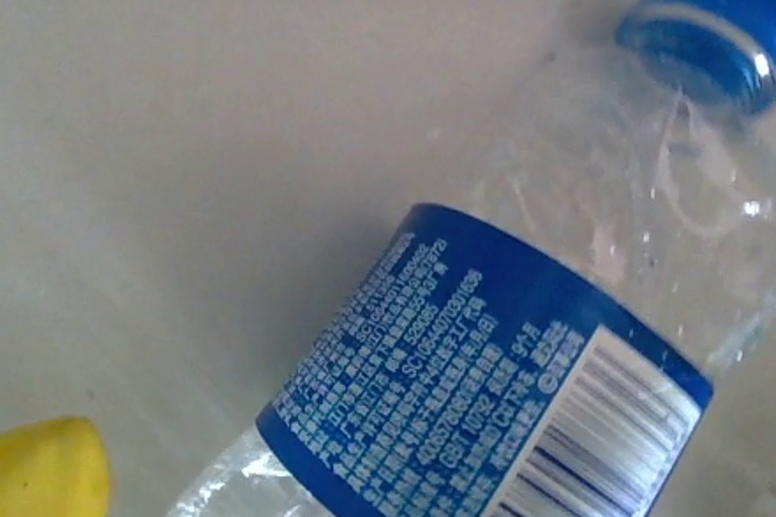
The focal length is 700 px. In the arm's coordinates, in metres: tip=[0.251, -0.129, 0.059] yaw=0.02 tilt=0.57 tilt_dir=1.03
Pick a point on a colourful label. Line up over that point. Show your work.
Colourful label: pixel (484, 413)
Going straight down, the gripper lands at: (451, 451)
Offset right in the picture ~ 0.000 m
Offset up in the picture ~ 0.008 m
Picture right, in the arm's axes = (cos(yaw), sin(yaw)) = (cos(0.02), sin(0.02)) = (1.000, 0.020)
Picture up, in the arm's axes = (-sin(yaw), cos(yaw)) = (-0.020, 1.000)
Move = offset right * picture right + offset up * picture up = 0.000 * (1.000, 0.020) + 0.008 * (-0.020, 1.000) = (0.000, 0.008) m
New position = tip + move = (0.251, -0.129) + (0.000, 0.008) = (0.251, -0.121) m
Distance to move = sqrt(0.000**2 + 0.008**2) = 0.008 m
Lined up already (within 0.02 m)? 0.008 < 0.02, so yes
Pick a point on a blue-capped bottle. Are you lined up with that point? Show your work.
Blue-capped bottle: pixel (468, 450)
Going straight down, the gripper lands at: (451, 451)
Offset right in the picture ~ -0.002 m
Offset up in the picture ~ 0.004 m
Picture right, in the arm's axes = (cos(yaw), sin(yaw)) = (cos(0.02), sin(0.02)) = (1.000, 0.020)
Picture up, in the arm's axes = (-sin(yaw), cos(yaw)) = (-0.020, 1.000)
Move = offset right * picture right + offset up * picture up = -0.002 * (1.000, 0.020) + 0.004 * (-0.020, 1.000) = (-0.002, 0.004) m
New position = tip + move = (0.251, -0.129) + (-0.002, 0.004) = (0.249, -0.125) m
Distance to move = sqrt((-0.002)**2 + 0.004**2) = 0.004 m
Lined up (within 0.02 m)? 0.004 < 0.02, so yes
